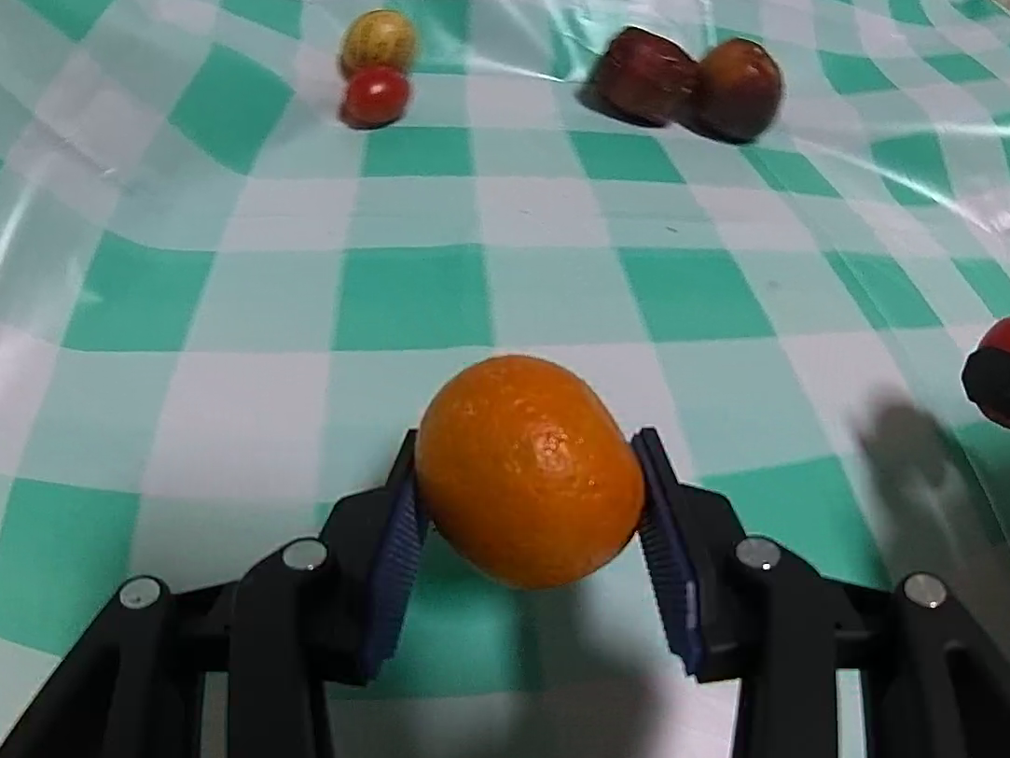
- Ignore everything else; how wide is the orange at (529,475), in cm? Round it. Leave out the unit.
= 4
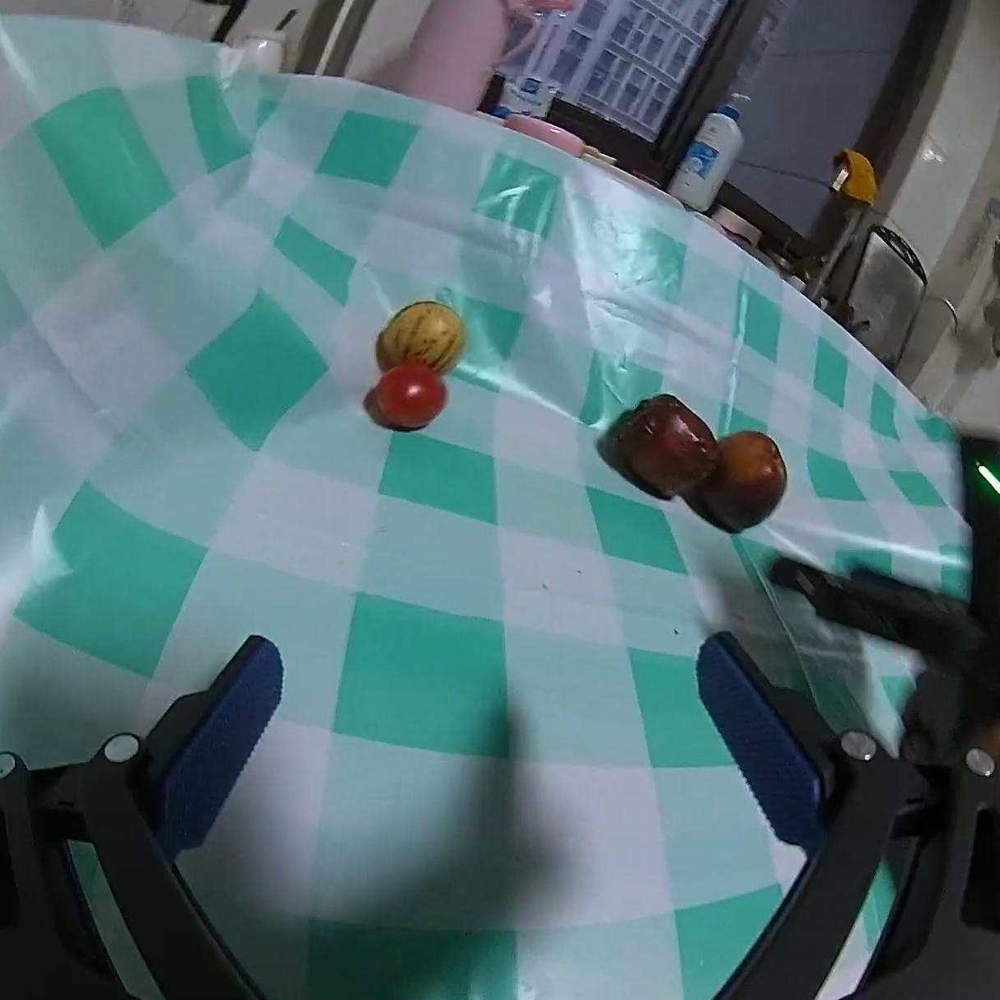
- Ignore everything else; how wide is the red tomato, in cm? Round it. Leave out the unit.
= 4
